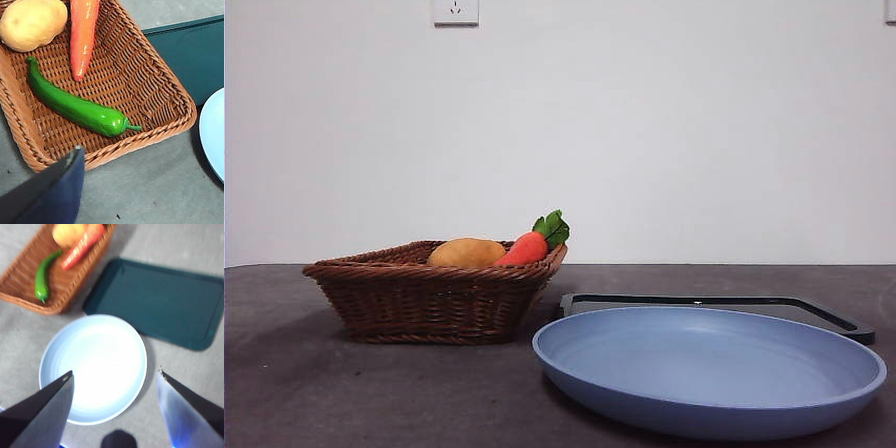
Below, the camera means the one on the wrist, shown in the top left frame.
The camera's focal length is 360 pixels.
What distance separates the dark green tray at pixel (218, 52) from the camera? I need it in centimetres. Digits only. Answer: 56.9
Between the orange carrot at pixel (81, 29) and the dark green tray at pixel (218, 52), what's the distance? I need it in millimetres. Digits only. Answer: 228
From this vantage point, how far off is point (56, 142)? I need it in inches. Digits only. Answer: 16.6
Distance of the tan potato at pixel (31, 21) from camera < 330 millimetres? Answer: No.
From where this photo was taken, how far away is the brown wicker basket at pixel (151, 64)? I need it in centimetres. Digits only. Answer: 45.3
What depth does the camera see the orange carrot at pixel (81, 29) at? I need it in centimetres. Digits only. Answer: 48.0
